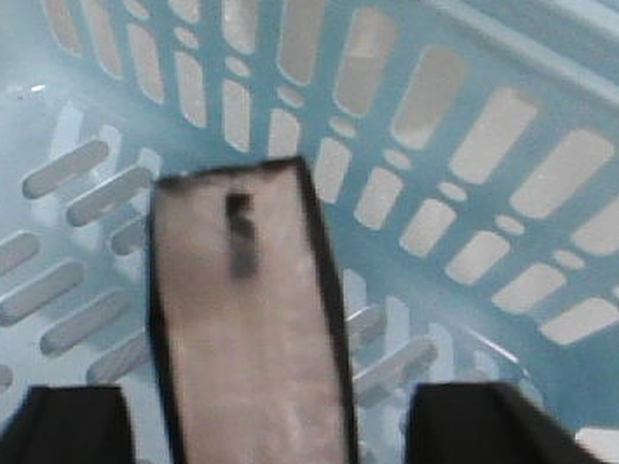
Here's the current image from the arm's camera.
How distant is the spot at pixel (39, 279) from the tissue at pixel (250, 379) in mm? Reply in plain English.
approx 232 mm
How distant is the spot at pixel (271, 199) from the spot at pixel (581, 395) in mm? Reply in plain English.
approx 220 mm
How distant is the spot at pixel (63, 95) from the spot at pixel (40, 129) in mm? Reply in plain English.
approx 17 mm
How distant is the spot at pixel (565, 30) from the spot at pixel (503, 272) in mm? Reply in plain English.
approx 124 mm
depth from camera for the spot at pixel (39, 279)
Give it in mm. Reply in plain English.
The camera is 331 mm from the spot at pixel (39, 279).
